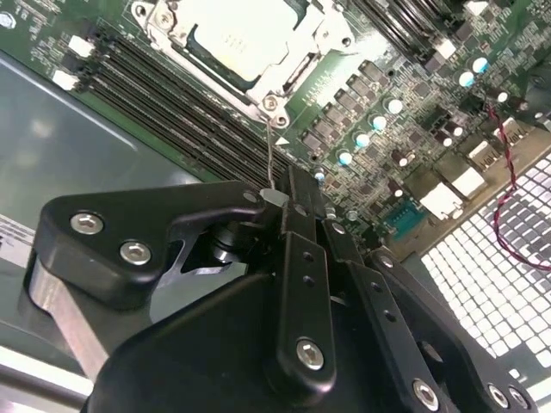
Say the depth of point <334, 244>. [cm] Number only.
11
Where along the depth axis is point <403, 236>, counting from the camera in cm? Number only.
24
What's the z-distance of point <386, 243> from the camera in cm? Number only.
25
